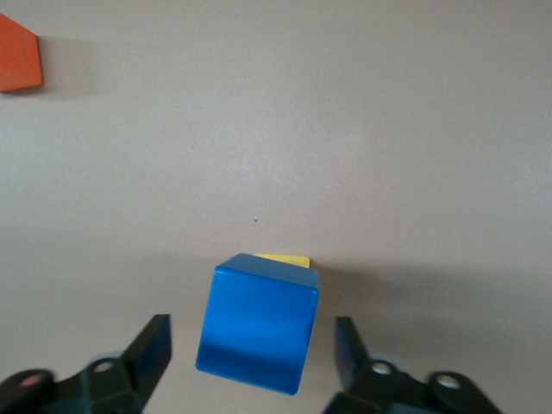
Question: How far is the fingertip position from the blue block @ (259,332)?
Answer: Approx. 6 millimetres.

